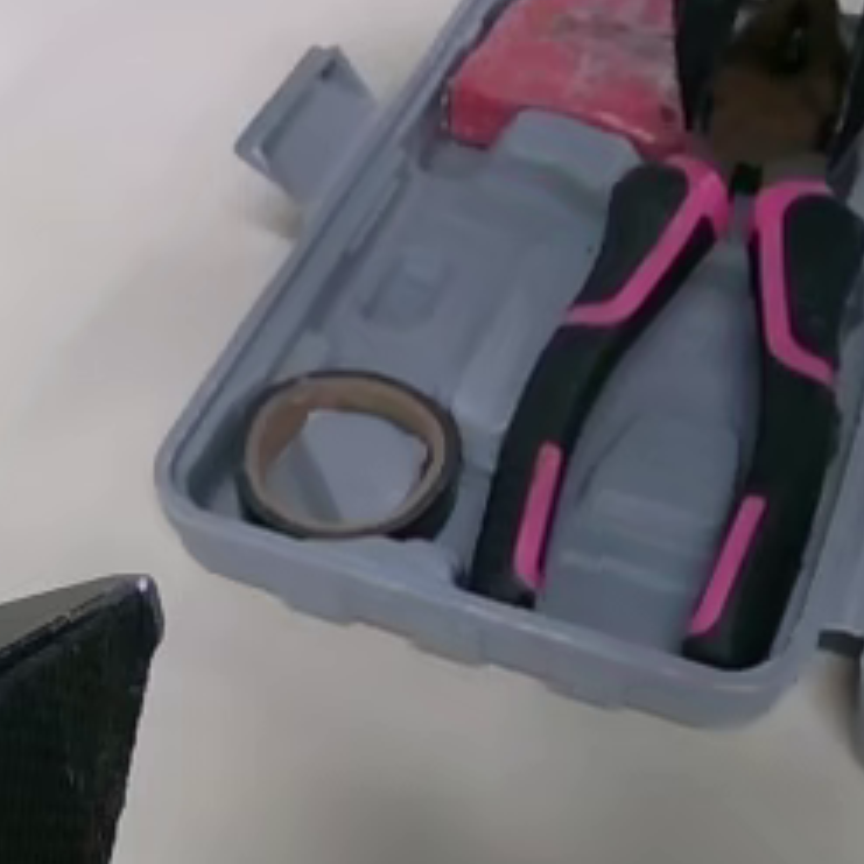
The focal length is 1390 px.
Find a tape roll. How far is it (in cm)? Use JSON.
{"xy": [292, 404], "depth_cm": 26.5}
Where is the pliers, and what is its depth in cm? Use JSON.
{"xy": [781, 78], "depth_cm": 28.0}
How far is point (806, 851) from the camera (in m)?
0.224
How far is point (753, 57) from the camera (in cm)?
28.2
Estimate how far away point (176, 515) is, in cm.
24.0
